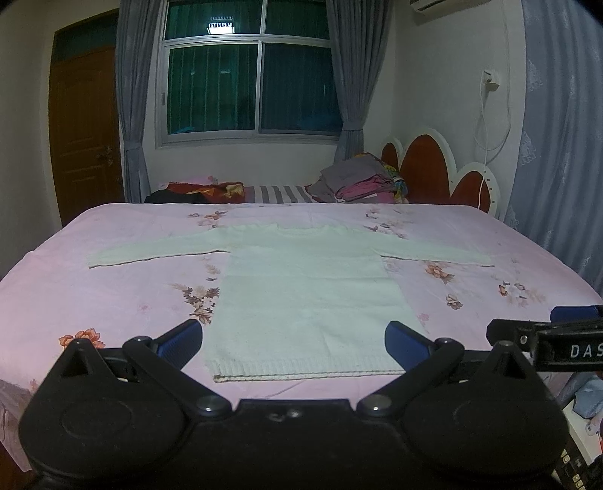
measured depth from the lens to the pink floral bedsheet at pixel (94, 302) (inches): 17.6
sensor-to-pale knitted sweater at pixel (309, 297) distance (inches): 20.6
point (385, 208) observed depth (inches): 42.2
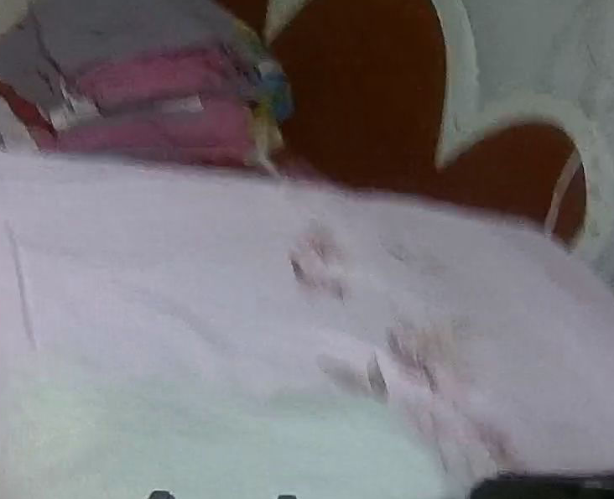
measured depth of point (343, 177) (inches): 57.4
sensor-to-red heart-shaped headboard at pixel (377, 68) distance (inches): 55.5
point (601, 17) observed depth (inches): 43.8
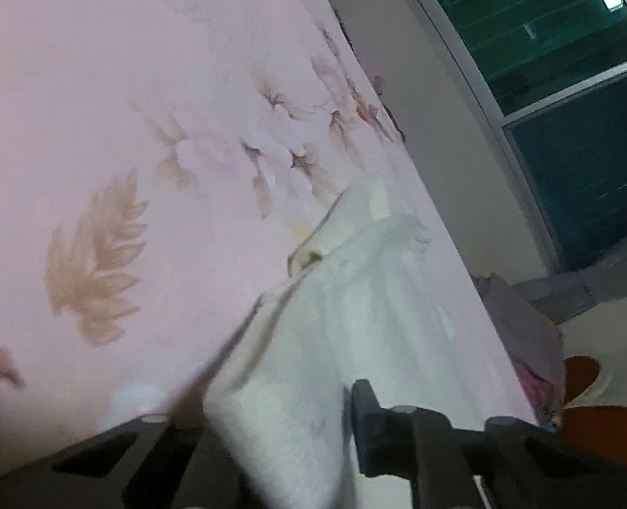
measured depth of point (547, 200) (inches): 71.7
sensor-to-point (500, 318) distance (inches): 60.3
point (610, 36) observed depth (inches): 59.0
